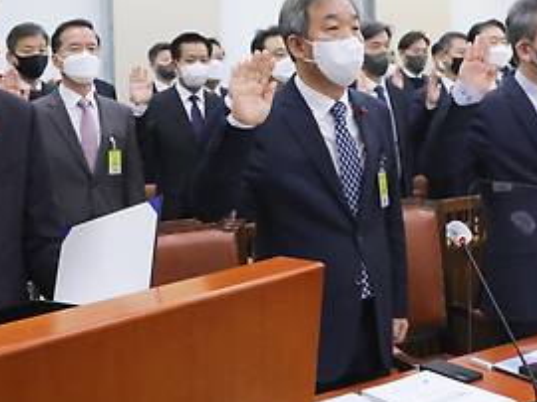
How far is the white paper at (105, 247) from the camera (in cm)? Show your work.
Endpoints: (58, 255), (154, 255)
Real size ≈ 13.8 cm
Apparent size = 154 - 58 = 96 px
Focal length ≈ 1000 px
Distance from the camera = focal length · real size / apparent size = 1000 · 13.8 / 96 = 143.8 cm
